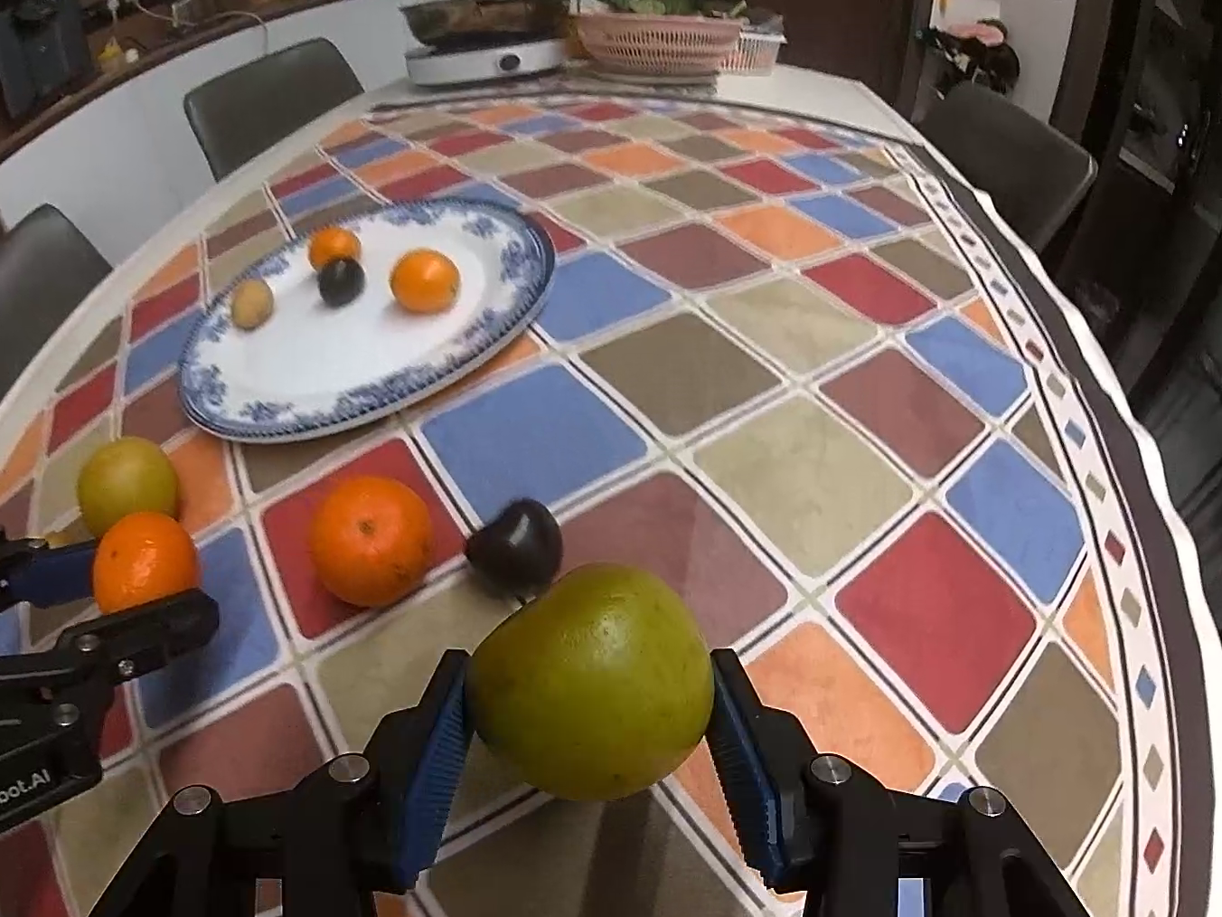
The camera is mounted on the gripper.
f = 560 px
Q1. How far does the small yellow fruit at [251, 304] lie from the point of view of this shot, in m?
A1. 0.259 m

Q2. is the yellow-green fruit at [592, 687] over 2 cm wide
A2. yes

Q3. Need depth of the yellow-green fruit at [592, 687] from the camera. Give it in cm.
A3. 8.8 cm

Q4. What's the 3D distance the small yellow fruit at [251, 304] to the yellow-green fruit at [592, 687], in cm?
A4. 29.6 cm

